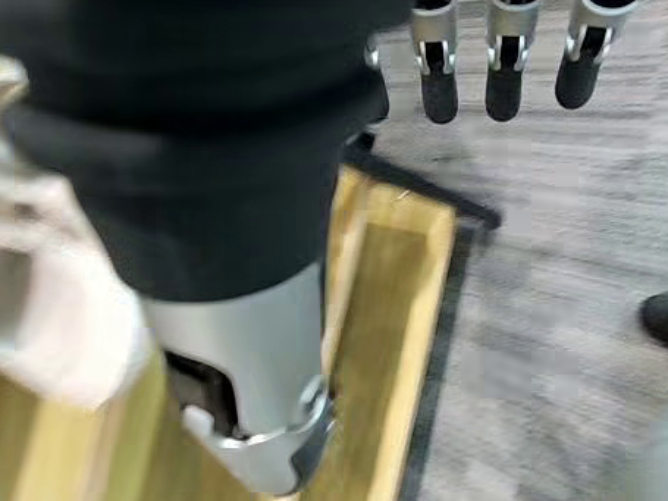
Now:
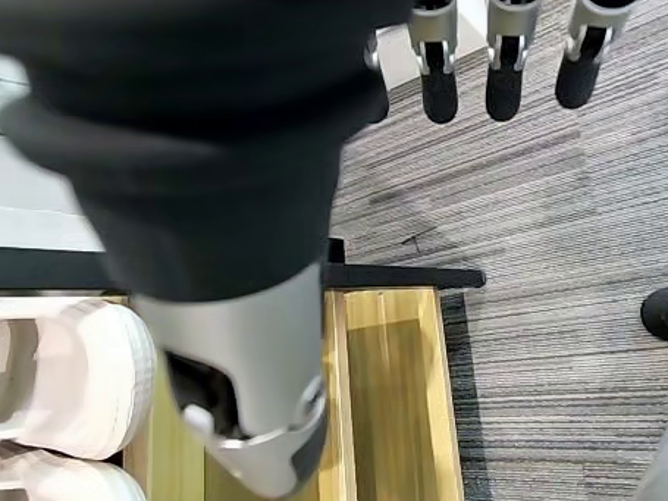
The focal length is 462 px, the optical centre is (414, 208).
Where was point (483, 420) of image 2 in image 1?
[450, 346]
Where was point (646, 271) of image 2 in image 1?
[662, 271]
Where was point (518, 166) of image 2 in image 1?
[576, 126]
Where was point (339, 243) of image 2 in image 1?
[371, 138]
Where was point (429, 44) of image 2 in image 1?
on the gripper
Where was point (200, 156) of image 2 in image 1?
on the gripper
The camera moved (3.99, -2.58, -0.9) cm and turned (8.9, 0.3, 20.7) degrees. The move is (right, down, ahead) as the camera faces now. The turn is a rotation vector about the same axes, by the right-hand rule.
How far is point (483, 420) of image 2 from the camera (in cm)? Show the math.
Match in image 1: (450, 346)
Lens distortion: small
Corrected for the turn = (450, 346) rotated by (-8.9, -0.3, -20.7) degrees = (512, 404)
Shift in x = 512 - 483 = 29 px
Pixels from centre = 512 - 414 = 98 px
Depth = (focal length · move right - pixels from centre · move ahead) / shift = (462 · 3.99 - 98 · (-0.9)) / 29 = (1843.38 - (-88.2)) / 29 = 1931.58 / 29 = 66.6 cm
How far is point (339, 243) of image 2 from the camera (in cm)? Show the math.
Match in image 1: (371, 138)
Lens distortion: small
Corrected for the turn = (371, 138) rotated by (-8.9, -0.3, -20.7) degrees = (360, 229)
Shift in x = 360 - 339 = 21 px
Pixels from centre = 360 - 414 = -54 px
Depth = (focal length · move right - pixels from centre · move ahead) / shift = (462 · 3.99 - (-54) · (-0.9)) / 21 = (1843.38 - 48.6) / 21 = 1794.78 / 21 = 85.5 cm
